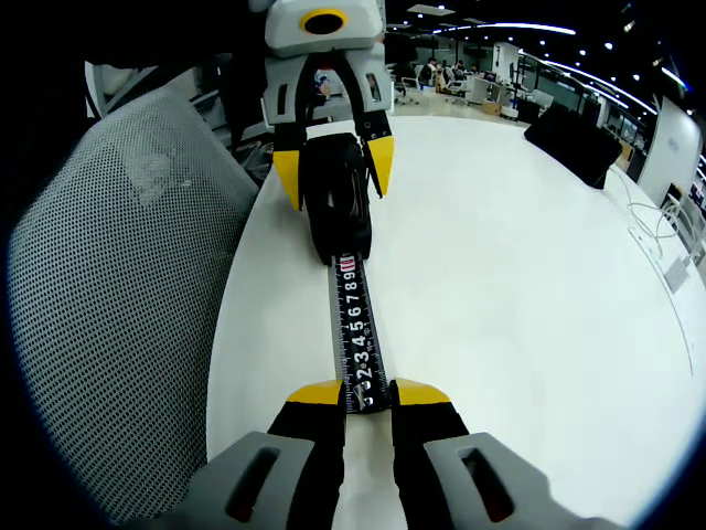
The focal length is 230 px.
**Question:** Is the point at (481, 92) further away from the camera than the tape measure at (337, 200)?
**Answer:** yes

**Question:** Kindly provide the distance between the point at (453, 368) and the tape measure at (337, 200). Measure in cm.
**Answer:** ~12.9 centimeters

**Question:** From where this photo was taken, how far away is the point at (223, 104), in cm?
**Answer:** ~77.3 centimeters

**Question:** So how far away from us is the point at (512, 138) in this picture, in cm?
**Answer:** ~39.0 centimeters

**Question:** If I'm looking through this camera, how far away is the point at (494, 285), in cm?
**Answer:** ~16.2 centimeters

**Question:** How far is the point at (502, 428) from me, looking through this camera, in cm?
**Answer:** ~9.8 centimeters

